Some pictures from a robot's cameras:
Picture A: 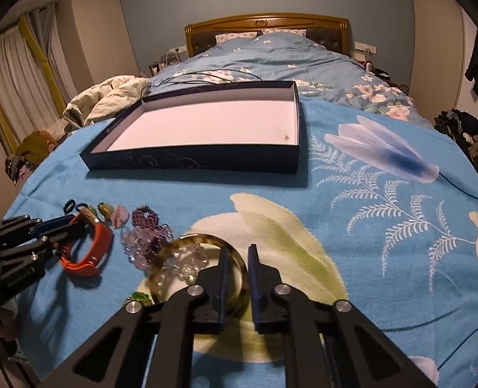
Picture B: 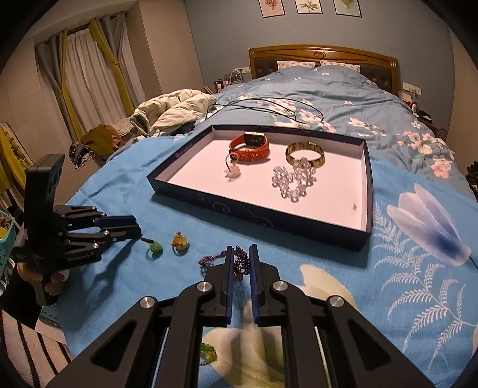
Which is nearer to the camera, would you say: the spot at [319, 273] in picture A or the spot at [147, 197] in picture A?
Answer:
The spot at [319, 273] in picture A.
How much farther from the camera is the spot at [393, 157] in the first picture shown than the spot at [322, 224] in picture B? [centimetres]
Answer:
3.0 centimetres.
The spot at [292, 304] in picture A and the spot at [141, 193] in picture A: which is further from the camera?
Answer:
The spot at [141, 193] in picture A.
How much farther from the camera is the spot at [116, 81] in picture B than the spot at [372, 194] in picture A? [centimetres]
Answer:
149.7 centimetres.
